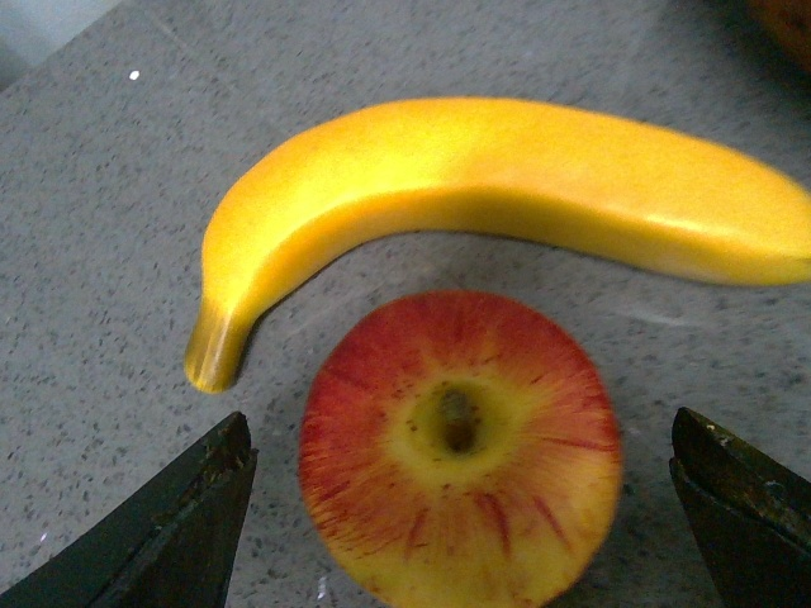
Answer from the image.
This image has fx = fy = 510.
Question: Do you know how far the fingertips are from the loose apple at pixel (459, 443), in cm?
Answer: 0.7 cm

